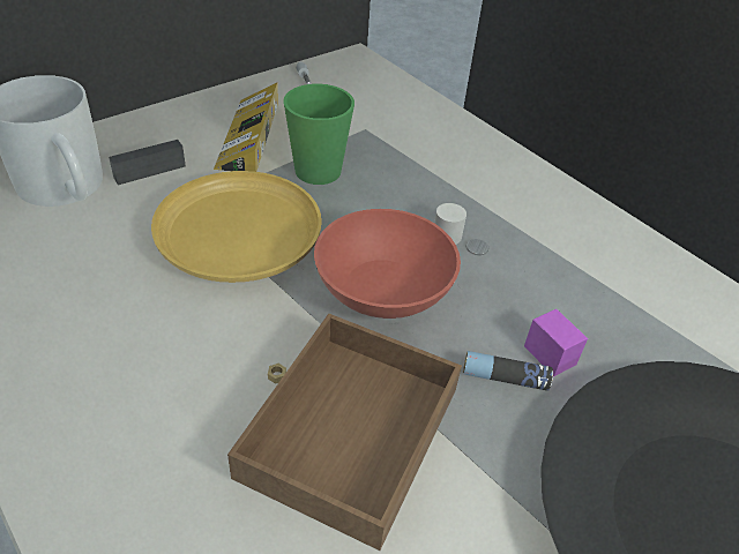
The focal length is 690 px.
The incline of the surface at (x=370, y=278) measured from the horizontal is 0 deg.
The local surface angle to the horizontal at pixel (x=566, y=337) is 0 deg.
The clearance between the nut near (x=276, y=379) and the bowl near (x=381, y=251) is 7 cm.
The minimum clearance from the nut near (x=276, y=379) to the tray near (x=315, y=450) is 1 cm.
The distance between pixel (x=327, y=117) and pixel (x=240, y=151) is 9 cm.
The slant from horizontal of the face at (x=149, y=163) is 90 deg.
